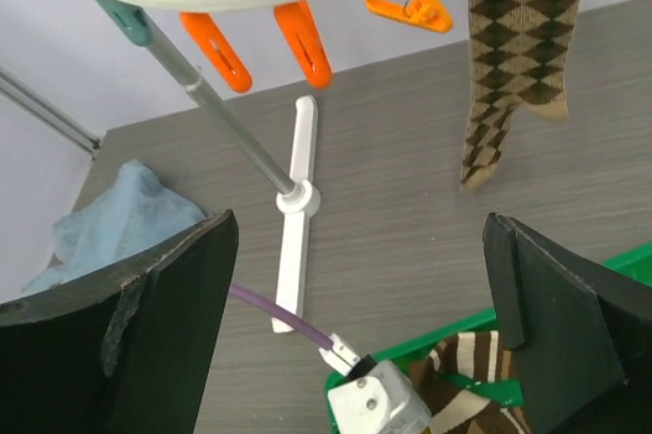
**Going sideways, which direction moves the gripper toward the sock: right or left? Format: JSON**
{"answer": "right"}

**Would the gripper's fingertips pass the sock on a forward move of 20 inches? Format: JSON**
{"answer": true}

